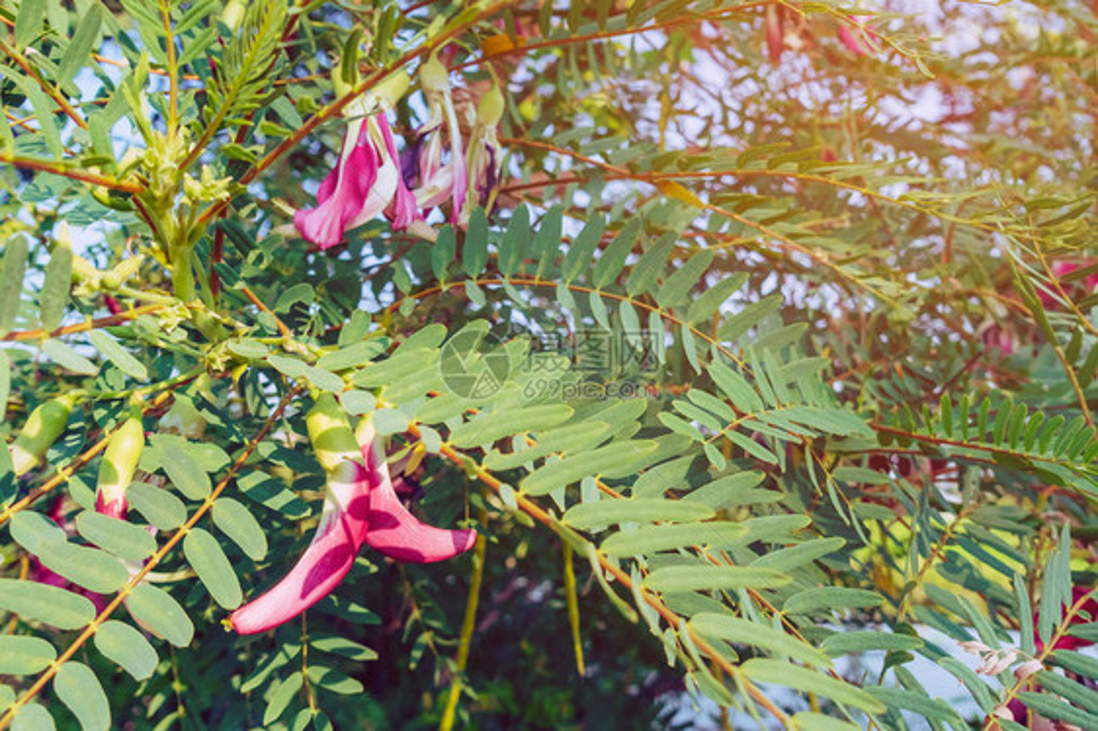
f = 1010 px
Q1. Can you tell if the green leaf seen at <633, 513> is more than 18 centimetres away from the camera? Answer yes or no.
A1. Yes

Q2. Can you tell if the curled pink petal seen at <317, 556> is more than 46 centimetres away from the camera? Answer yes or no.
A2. No

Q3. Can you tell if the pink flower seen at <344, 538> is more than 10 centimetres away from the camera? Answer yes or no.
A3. Yes

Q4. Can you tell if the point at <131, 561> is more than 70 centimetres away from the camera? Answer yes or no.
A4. No

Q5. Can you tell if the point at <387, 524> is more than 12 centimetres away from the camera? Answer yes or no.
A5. Yes

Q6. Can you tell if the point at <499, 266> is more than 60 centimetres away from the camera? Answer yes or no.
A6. No

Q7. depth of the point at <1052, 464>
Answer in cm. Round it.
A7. ~33 centimetres

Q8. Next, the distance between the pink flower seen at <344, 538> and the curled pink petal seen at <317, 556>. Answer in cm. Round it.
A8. ~1 centimetre

